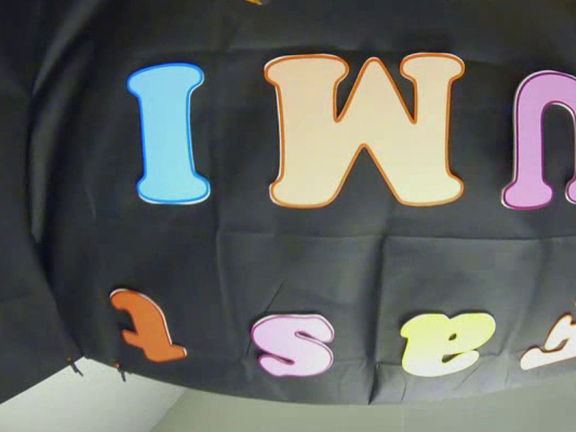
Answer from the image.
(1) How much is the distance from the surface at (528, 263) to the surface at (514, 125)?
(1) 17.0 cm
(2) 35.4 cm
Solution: (2) 35.4 cm
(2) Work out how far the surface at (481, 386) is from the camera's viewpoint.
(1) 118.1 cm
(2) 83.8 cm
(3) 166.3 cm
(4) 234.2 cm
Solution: (2) 83.8 cm
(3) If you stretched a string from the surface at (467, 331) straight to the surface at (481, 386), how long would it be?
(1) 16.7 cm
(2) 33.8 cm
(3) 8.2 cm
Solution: (2) 33.8 cm
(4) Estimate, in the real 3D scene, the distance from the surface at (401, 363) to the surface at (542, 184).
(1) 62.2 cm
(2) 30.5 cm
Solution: (1) 62.2 cm
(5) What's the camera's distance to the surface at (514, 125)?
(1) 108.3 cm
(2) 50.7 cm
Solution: (2) 50.7 cm
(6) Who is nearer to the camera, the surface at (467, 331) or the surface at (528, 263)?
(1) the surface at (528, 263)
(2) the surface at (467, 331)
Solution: (1) the surface at (528, 263)
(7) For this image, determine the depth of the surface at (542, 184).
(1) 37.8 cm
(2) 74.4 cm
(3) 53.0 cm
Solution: (3) 53.0 cm
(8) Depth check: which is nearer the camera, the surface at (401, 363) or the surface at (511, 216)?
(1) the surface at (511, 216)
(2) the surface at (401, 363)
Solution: (1) the surface at (511, 216)
